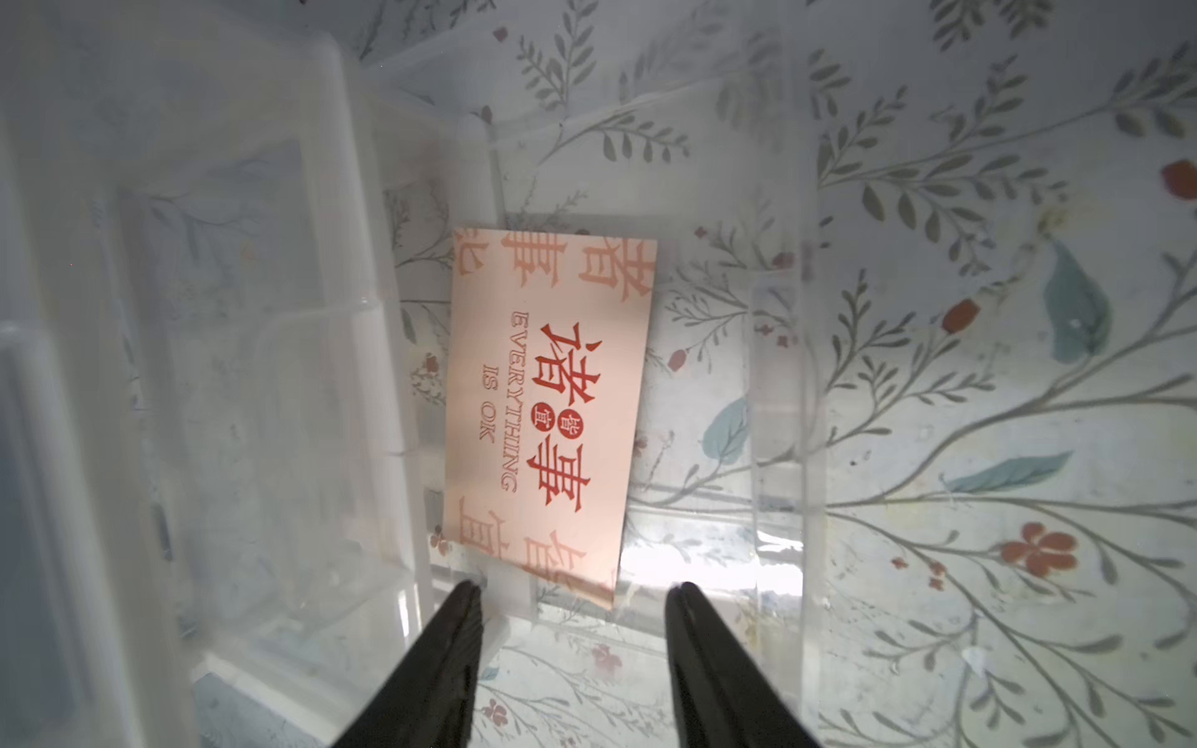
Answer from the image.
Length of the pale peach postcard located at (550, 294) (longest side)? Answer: Approximately 5.7 inches
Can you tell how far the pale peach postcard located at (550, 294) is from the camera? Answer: Approximately 7.0 inches
